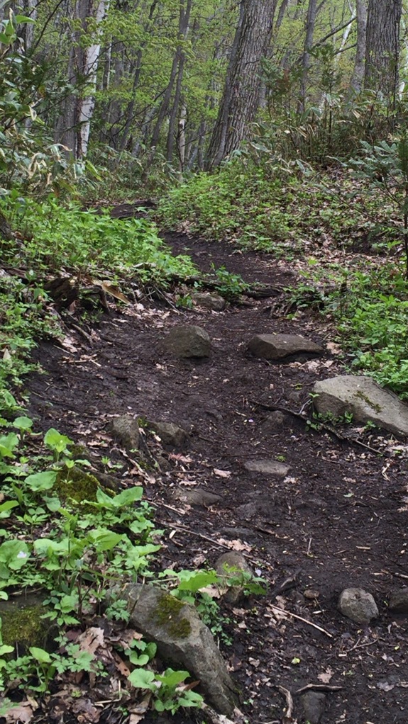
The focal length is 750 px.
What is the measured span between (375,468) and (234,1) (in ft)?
75.3

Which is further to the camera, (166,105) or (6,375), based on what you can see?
(166,105)

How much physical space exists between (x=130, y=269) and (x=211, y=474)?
108 inches

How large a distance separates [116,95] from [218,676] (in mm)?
18047

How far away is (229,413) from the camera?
4759 mm

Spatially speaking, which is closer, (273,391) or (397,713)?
(397,713)

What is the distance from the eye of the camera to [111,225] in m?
6.96

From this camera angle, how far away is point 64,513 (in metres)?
2.85

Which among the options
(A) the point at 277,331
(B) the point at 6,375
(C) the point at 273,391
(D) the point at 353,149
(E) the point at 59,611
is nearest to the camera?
(E) the point at 59,611

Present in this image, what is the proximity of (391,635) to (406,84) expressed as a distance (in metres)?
8.58

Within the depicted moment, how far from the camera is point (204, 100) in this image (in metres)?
23.2

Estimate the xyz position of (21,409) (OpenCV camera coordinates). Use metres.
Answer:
(-0.85, 0.21, 3.68)

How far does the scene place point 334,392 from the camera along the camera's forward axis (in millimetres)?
4726

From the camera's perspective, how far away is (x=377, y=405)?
4.65m

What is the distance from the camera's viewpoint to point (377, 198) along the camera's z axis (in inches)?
329

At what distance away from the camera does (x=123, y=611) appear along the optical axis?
2.65 metres

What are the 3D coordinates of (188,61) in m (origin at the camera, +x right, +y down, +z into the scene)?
(-0.46, -8.30, 19.85)

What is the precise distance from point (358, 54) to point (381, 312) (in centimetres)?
1390

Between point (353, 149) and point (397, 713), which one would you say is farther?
point (353, 149)

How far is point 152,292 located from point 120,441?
2.74m

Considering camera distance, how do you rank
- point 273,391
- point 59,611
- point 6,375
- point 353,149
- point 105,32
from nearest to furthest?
point 59,611
point 6,375
point 273,391
point 353,149
point 105,32

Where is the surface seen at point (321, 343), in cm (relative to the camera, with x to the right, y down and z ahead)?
(89, -15, 569)

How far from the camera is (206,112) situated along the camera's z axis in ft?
78.0
